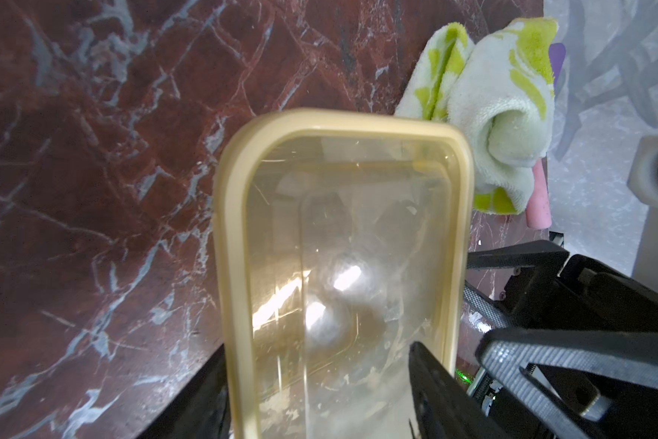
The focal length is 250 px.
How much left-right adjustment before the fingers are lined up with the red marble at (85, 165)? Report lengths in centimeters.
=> Best guess: 9.5 cm left.
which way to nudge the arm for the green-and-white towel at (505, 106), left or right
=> That's right.
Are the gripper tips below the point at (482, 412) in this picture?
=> No.
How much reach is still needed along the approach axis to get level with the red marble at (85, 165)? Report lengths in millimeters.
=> Approximately 35 mm.
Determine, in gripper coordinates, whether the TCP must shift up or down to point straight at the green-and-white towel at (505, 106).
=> Go up.
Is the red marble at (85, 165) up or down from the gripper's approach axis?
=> Go up.
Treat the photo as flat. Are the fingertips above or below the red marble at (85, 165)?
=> The fingertips appear below the red marble at (85, 165) in the photo.
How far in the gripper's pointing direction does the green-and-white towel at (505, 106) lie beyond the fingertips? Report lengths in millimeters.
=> The green-and-white towel at (505, 106) is 95 mm ahead.
